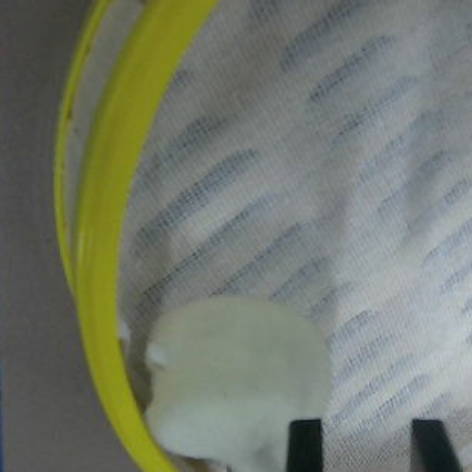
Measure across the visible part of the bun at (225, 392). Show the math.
Real span ≈ 4.9 cm
Edge pixels: (189, 457), (276, 304)
Span in pixels = √((276 − 189)² + (457 − 304)²) = 176 px
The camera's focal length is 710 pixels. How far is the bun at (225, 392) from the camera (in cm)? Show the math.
Depth = focal length × real span / span in pixels = 710 × 4.9 / 176 = 19.8 cm
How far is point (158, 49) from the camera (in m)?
0.13
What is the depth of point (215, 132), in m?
0.18
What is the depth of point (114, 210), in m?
0.14
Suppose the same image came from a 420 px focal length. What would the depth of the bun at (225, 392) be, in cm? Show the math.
Depth = focal length × real span / span in pixels = 420 × 4.9 / 176 = 11.7 cm
